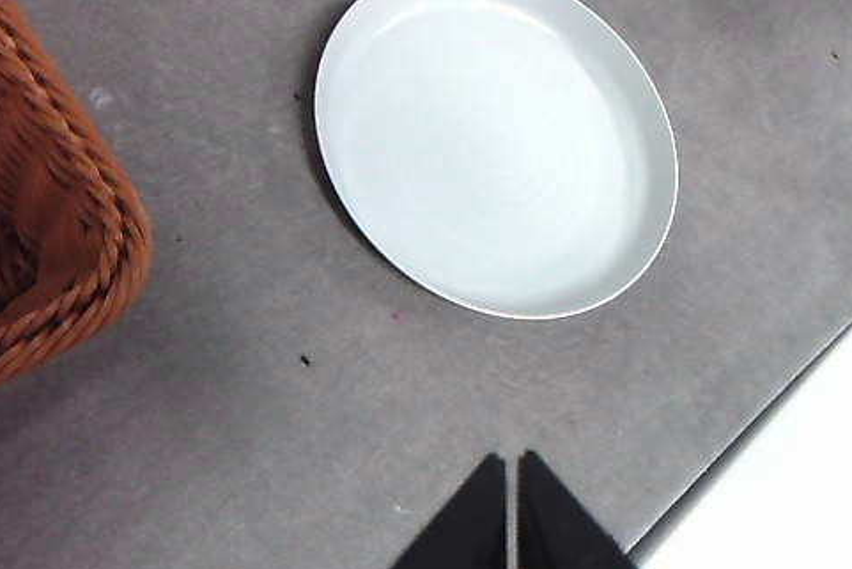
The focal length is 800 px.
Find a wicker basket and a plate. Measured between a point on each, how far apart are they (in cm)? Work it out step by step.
Wicker basket: at (41, 224), depth ≈ 28.5 cm
Plate: at (496, 144), depth ≈ 39.9 cm
Difference in the image plane ≈ 16.5 cm
Depth difference = 39.9 - 28.5 = 11.4 cm
Straight-line distance = √(difference in the image plane² + depth difference²) = √(16.5² + 11.4²) = 20.1 cm
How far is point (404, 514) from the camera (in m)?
0.332
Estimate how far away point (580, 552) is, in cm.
9.0
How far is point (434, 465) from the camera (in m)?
0.343
